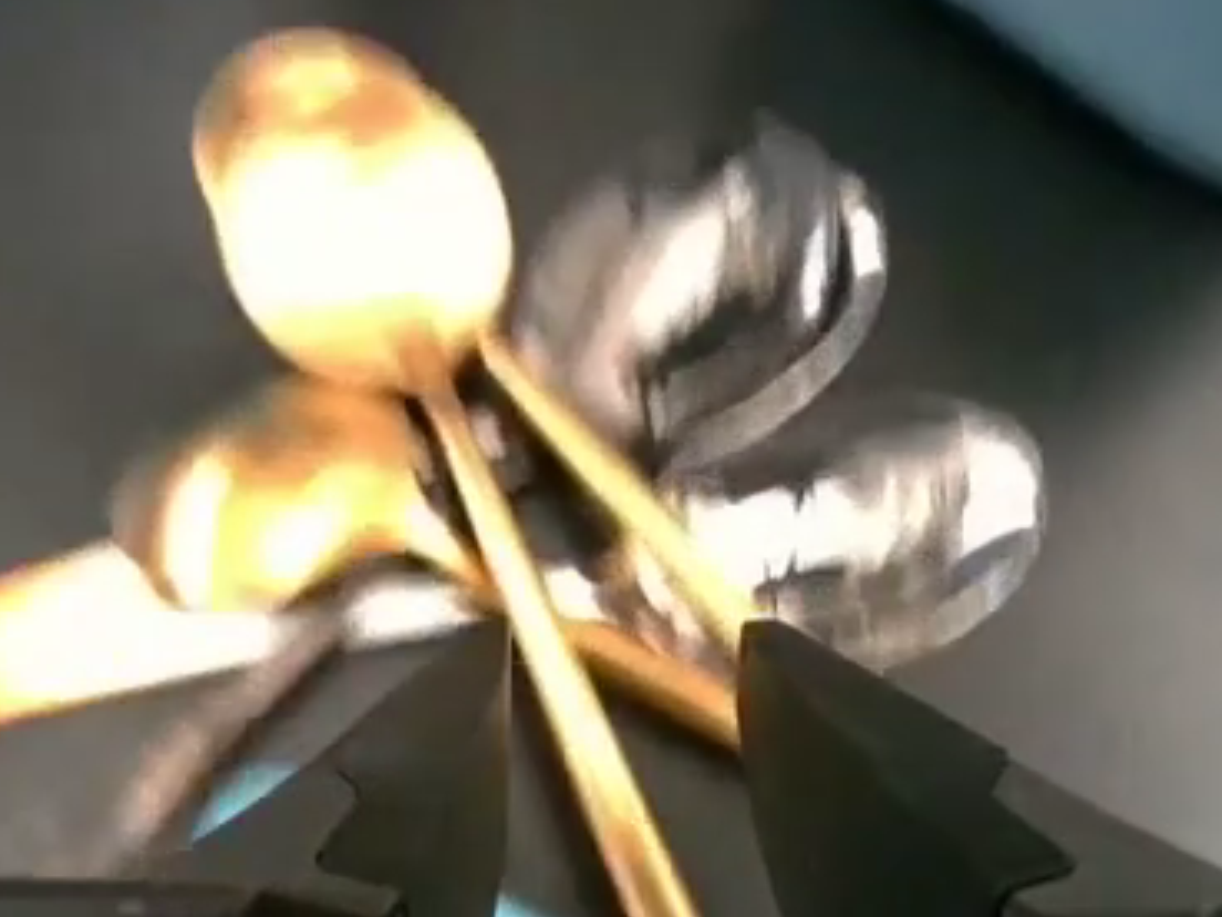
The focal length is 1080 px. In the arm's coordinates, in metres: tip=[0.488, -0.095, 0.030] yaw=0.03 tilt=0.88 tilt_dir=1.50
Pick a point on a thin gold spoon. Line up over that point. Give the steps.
Thin gold spoon: at (353, 201)
Going straight down, the gripper lands at: (585, 726)
Offset right in the image ≈ -0.033 m
Offset up in the image ≈ 0.066 m
Image right, in the arm's axes = (cos(yaw), sin(yaw)) = (cos(0.03), sin(0.03)) = (1.000, 0.030)
Image up, in the arm's axes = (-sin(yaw), cos(yaw)) = (-0.030, 1.000)
Move = offset right × image right + offset up × image up = -0.033 × (1.000, 0.030) + 0.066 × (-0.030, 1.000) = (-0.035, 0.065) m
New position = tip + move = (0.488, -0.095) + (-0.035, 0.065) = (0.453, -0.030) m
Length of the move = √((-0.035)² + 0.065²) = 0.074 m
Lined up to begin with (within 0.02 m)? 0.074 ≥ 0.02, so no
